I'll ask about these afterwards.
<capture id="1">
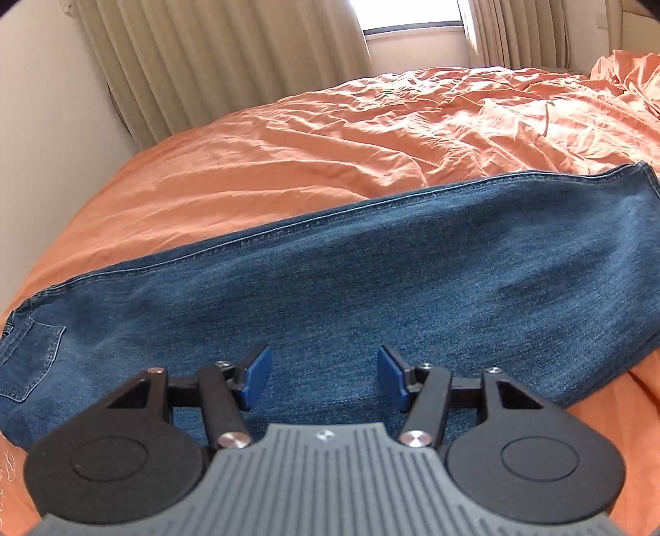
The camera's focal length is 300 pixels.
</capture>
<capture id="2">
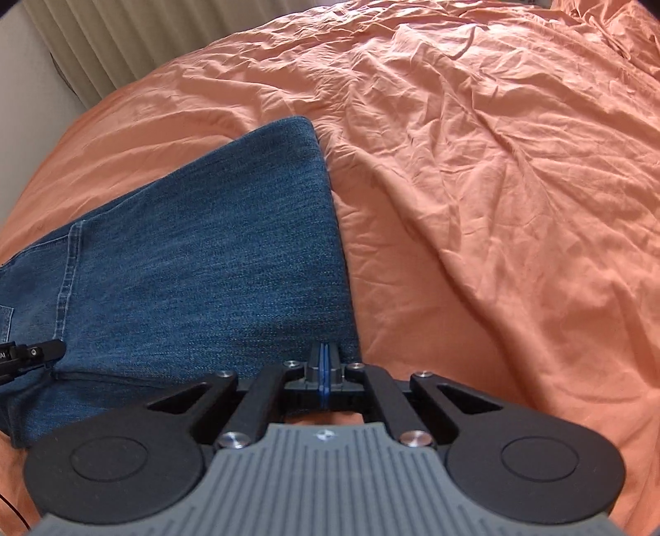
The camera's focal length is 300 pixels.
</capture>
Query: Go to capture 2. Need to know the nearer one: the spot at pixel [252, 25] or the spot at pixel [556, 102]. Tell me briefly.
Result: That would be the spot at pixel [556, 102].
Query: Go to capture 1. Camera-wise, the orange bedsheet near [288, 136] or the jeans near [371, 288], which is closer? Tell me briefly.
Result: The jeans, I think.
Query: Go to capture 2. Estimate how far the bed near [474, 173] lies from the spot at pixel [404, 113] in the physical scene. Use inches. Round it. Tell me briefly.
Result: Just about 4 inches.
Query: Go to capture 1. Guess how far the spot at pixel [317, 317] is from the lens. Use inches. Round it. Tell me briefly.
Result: About 8 inches from the camera.
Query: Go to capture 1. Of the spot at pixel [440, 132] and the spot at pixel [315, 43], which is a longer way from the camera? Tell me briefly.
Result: The spot at pixel [315, 43] sits farther back.
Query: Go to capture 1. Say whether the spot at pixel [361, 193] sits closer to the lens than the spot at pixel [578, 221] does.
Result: No
